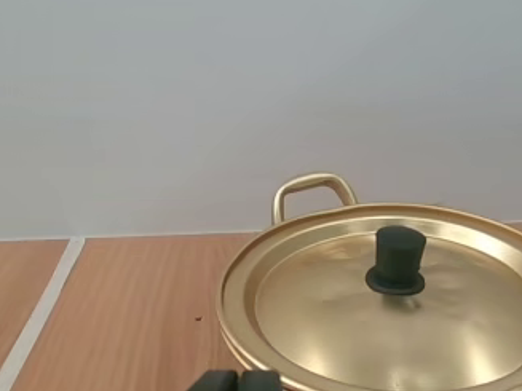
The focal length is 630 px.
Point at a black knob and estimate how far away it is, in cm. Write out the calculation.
Location: (395, 262)
Edge pixels: (394, 296), (397, 226)
Apparent size = sqrt((397 - 394)^2 + (296 - 226)^2) = 70 px
Real size: about 3.2 cm
Depth = focal length * real size / apparent size = 630 * 3.2 / 70 = 28.8 cm
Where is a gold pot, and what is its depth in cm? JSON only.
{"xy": [411, 342], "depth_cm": 25.5}
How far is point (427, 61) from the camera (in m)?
0.439
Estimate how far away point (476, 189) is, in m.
0.491
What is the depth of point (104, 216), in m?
0.486
